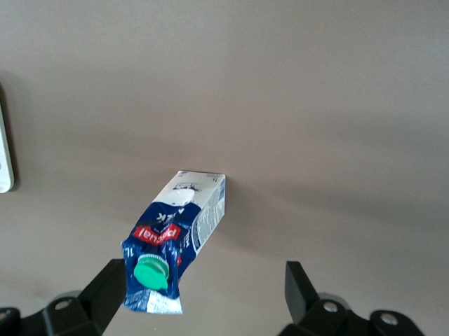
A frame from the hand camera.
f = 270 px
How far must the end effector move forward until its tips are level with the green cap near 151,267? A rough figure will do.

3 inches

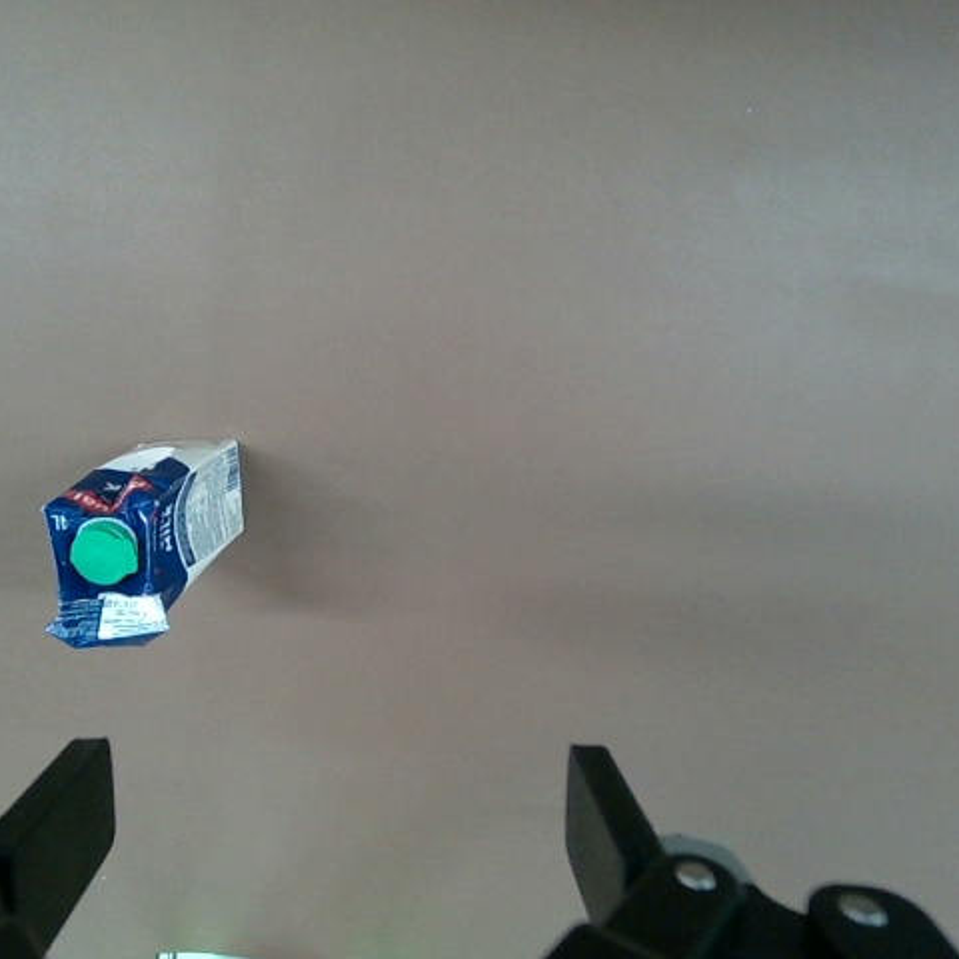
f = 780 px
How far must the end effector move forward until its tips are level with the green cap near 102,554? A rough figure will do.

9 inches

